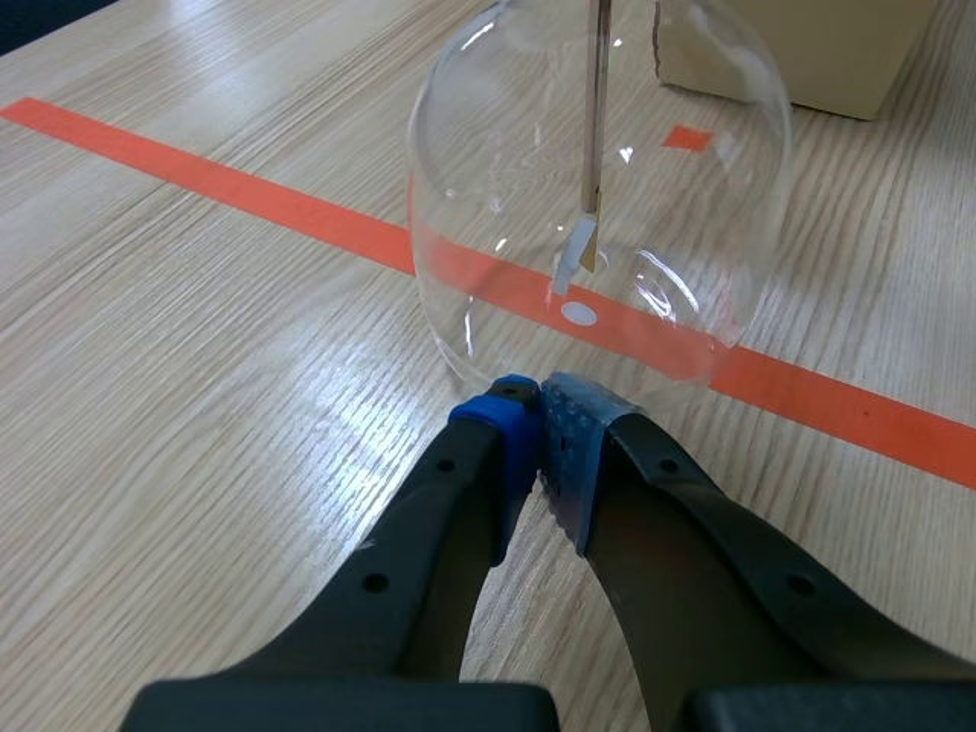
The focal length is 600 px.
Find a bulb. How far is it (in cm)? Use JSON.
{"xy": [629, 293], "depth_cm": 19.8}
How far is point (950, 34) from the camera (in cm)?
29.5
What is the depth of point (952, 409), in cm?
16.7
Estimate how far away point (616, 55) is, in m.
0.302
